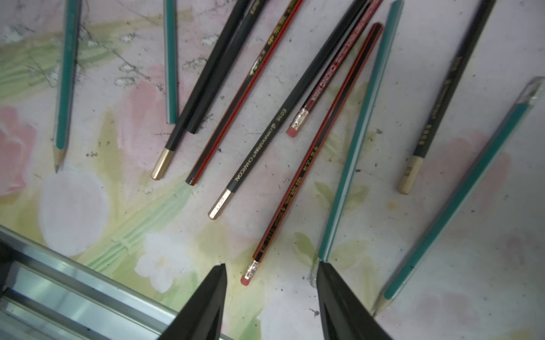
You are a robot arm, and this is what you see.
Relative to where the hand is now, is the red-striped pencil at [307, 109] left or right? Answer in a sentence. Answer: In the photo, the red-striped pencil at [307, 109] is found to the right of the gripper.
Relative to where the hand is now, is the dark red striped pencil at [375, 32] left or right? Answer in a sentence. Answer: In the photo, the dark red striped pencil at [375, 32] is found to the right of the gripper.
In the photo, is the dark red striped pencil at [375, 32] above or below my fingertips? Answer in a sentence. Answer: The dark red striped pencil at [375, 32] appears above the fingertips in the photo.
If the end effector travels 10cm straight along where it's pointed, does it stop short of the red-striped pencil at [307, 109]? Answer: no
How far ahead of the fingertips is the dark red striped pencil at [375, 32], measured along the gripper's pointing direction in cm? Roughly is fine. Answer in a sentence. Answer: Depth-wise, along the approach, the dark red striped pencil at [375, 32] lies in front of the fingers by 9cm.
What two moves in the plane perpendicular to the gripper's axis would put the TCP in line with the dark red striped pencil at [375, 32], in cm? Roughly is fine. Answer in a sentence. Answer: In the end effector's frame, pointing the fingers straight at the dark red striped pencil at [375, 32] calls for a shift of 7cm right and 11cm up.
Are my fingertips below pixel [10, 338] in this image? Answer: No.
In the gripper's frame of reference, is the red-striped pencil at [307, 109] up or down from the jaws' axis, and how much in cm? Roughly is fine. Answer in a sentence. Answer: For the arm to point straight at the red-striped pencil at [307, 109], its up/down shift in the gripper's own frame is 6cm up.
